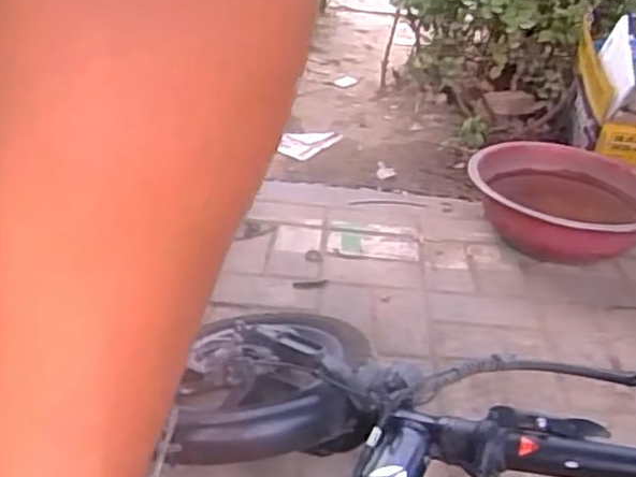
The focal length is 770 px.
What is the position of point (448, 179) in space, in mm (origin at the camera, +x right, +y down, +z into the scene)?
(333, -149, 1935)

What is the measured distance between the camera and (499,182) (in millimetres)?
1657

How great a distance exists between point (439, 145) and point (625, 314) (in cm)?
81.9

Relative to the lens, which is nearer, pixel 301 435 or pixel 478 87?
pixel 301 435

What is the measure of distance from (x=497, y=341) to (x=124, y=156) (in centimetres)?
114.3

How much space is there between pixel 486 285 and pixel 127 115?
4.358 ft

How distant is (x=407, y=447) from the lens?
811 millimetres

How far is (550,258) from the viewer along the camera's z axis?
153.7 cm

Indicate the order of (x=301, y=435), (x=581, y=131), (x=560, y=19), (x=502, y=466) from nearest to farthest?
(x=502, y=466)
(x=301, y=435)
(x=581, y=131)
(x=560, y=19)

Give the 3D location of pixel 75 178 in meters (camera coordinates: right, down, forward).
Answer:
(-0.064, -0.016, 0.207)

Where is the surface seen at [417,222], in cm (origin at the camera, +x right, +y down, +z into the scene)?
(21.3, -3.3, 162.9)

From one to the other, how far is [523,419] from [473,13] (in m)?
1.475

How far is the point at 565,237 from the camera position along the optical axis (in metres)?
1.456

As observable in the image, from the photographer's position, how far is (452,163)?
201.6cm

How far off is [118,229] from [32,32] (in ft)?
0.182

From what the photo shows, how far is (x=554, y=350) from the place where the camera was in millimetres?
1289

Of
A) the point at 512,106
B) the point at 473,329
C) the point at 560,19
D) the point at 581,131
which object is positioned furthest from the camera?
the point at 512,106

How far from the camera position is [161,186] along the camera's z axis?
205 millimetres

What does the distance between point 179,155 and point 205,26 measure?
3.4 cm

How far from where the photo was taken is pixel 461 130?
7.020 feet

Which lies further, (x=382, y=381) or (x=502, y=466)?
(x=382, y=381)

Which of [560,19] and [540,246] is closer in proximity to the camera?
[540,246]

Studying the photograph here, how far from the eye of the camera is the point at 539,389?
120.2cm
